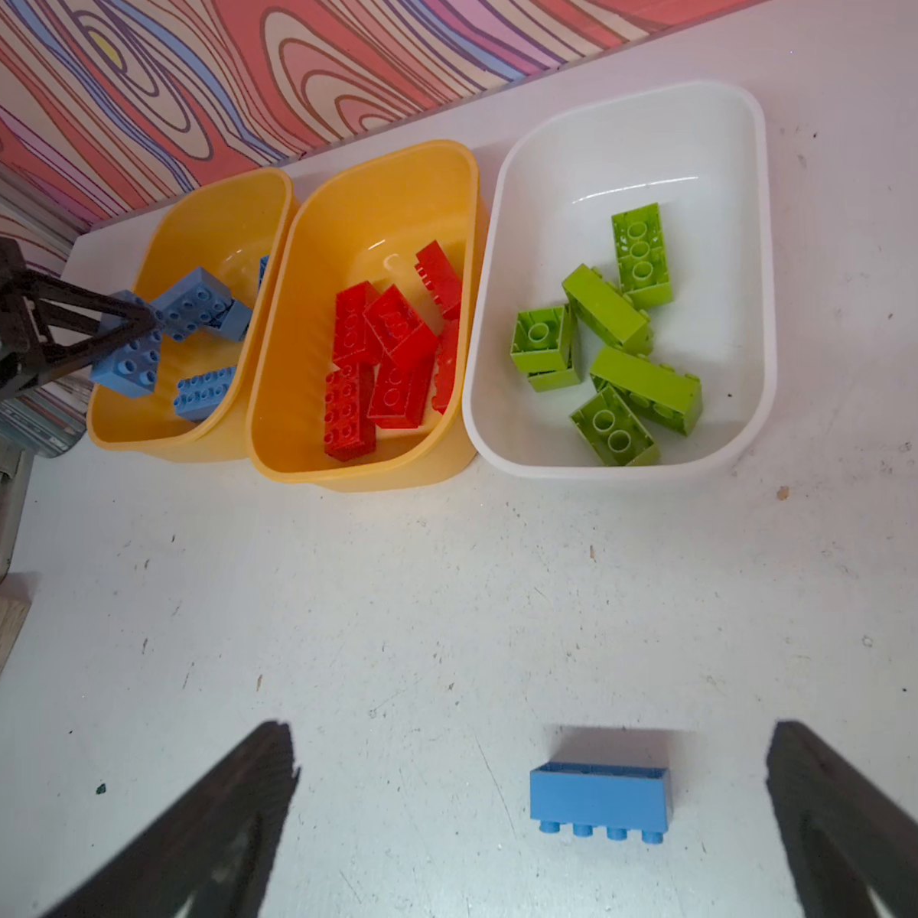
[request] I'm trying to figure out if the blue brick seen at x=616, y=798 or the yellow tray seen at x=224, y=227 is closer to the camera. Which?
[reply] The blue brick
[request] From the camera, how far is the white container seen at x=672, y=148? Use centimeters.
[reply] 35.3 cm
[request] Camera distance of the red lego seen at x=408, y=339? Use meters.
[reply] 0.339 m
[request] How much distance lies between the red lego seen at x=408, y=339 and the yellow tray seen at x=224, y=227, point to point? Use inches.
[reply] 12.0 in
